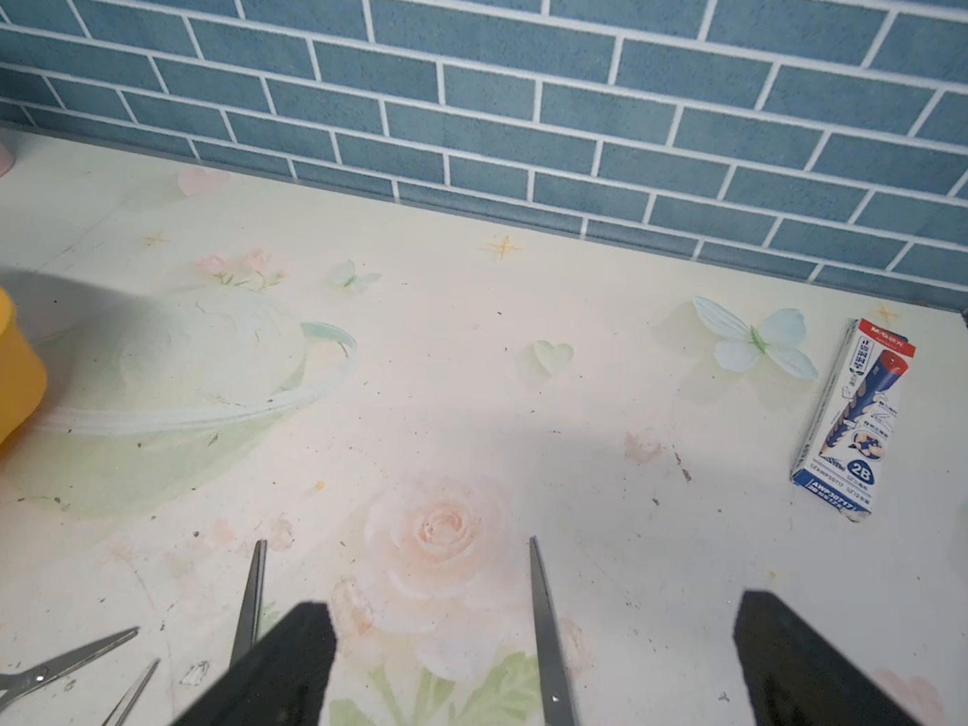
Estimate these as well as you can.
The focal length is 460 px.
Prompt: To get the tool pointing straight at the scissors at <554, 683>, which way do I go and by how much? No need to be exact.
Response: Roughly 2 centimeters right and 18 centimeters down.

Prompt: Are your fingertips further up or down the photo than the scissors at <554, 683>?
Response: The fingertips are further up in the photo.

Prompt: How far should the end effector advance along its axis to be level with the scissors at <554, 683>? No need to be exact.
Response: Something like 9 centimeters.

